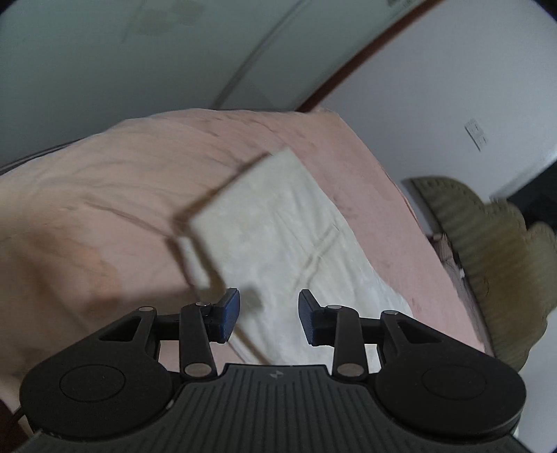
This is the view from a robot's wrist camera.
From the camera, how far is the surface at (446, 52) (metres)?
0.997 m.

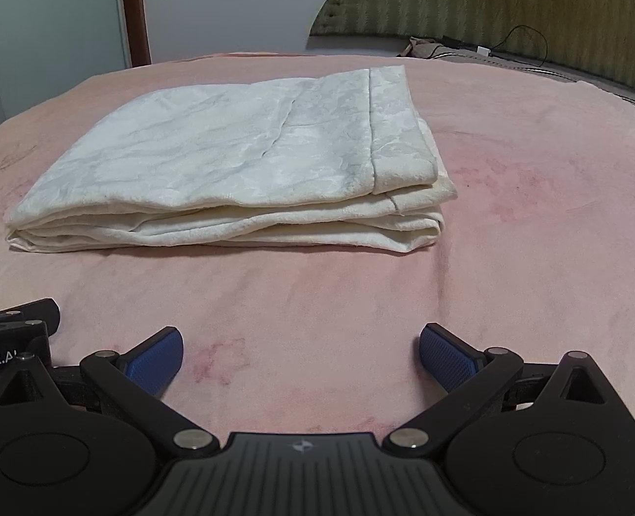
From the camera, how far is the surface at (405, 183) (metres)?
0.180 m.

